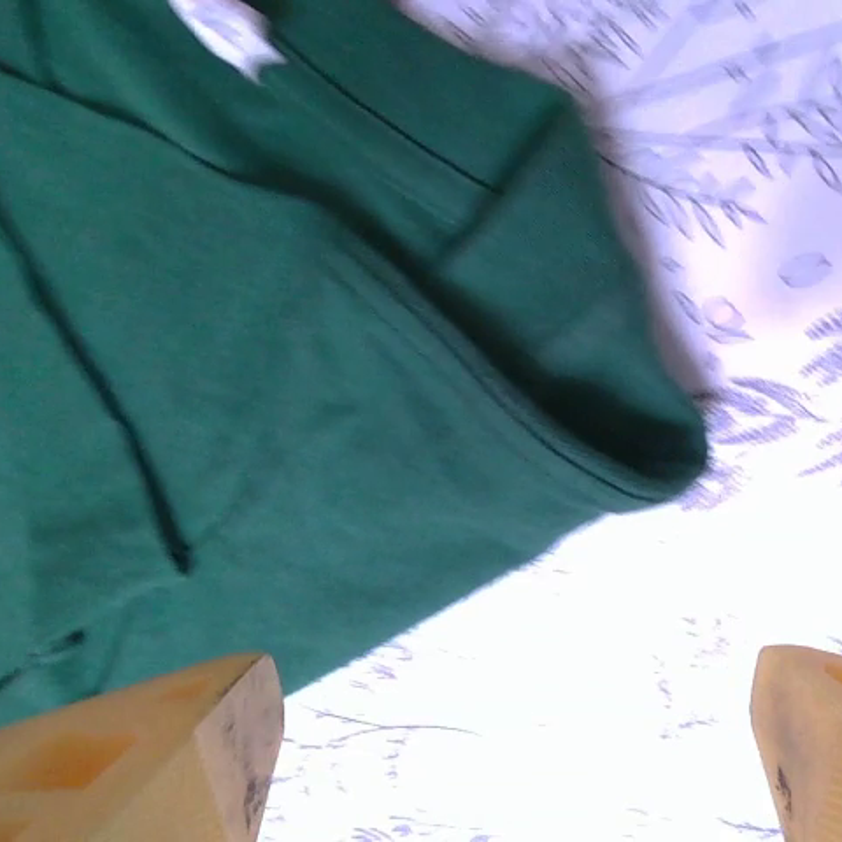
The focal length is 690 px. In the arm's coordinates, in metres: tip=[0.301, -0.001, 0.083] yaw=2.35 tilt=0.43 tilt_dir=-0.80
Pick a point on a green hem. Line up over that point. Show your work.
Green hem: pixel (485, 381)
Going straight down, the gripper lands at: (620, 498)
Error right in the picture ≈ -0.032 m
Error up in the picture ≈ 0.019 m
Picture right, in the arm's axes = (cos(yaw), sin(yaw)) = (cos(2.35), sin(2.35)) = (-0.703, 0.711)
Picture up, in the arm's axes = (-sin(yaw), cos(yaw)) = (-0.711, -0.703)
Move = error right × picture right + error up × picture up = -0.032 × (-0.703, 0.711) + 0.019 × (-0.711, -0.703) = (0.009, -0.036) m
Target = tip + move = (0.301, -0.001) + (0.009, -0.036) = (0.310, -0.037) m
Distance to move = √(0.009² + (-0.036)²) = 0.037 m
Lined up before the move (within 0.02 m)? 0.037 ≥ 0.02, so no
